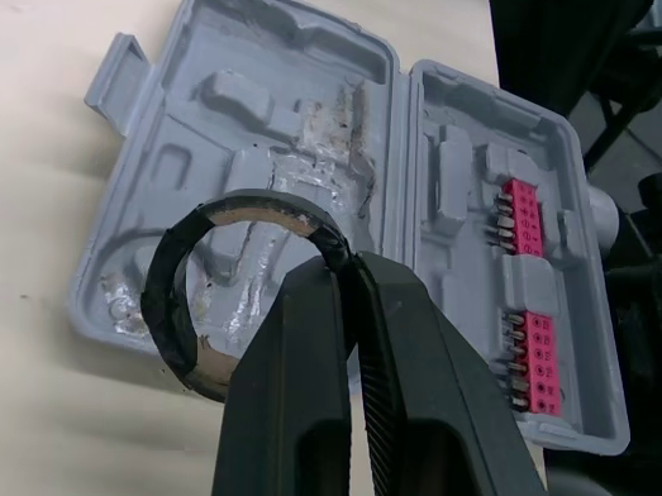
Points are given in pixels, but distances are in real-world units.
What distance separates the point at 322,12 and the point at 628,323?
24.0 cm

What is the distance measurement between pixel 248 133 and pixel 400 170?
0.076 m

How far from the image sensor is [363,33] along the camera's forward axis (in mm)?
269

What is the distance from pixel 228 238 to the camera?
7.79 inches

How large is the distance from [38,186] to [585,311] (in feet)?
0.856

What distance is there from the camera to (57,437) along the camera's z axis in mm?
159

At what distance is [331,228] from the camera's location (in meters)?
0.087

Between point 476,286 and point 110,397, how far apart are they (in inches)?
6.51

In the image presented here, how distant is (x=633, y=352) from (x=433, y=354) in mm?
258

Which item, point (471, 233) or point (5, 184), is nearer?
point (5, 184)

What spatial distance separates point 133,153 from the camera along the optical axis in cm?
19.1

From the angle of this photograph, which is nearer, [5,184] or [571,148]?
[5,184]

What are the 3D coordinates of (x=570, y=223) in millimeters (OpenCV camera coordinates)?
(130, -14, 275)

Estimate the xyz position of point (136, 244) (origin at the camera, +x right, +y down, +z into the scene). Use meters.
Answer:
(-0.073, -0.001, 0.181)

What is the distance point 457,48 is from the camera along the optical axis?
321mm

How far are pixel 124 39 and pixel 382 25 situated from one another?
6.69 inches

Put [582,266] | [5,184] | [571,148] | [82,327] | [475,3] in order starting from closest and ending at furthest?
[82,327], [5,184], [582,266], [571,148], [475,3]

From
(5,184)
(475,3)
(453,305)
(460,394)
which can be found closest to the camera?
(460,394)

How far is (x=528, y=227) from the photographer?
0.860ft

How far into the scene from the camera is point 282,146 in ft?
0.757

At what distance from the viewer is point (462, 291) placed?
23.6cm

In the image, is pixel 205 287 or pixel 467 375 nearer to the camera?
pixel 467 375

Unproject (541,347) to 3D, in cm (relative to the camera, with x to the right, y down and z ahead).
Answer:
(9.6, 4.5, 23.2)
